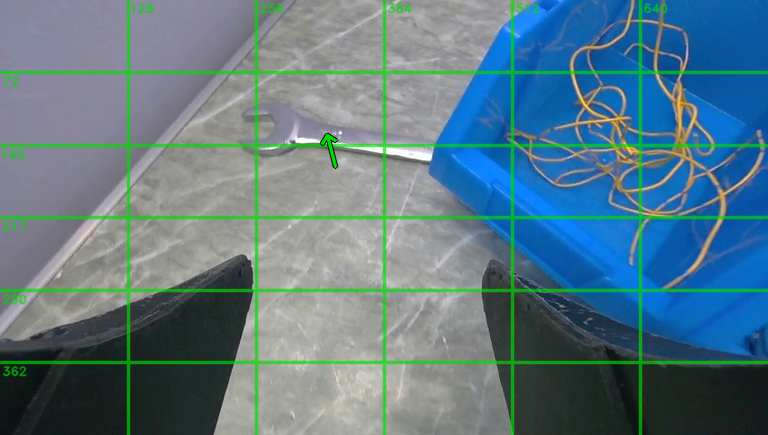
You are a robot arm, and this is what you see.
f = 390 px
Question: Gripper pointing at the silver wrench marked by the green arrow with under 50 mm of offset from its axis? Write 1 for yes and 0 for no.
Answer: 0

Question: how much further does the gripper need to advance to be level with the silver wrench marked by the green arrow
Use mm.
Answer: Close to 158 mm.

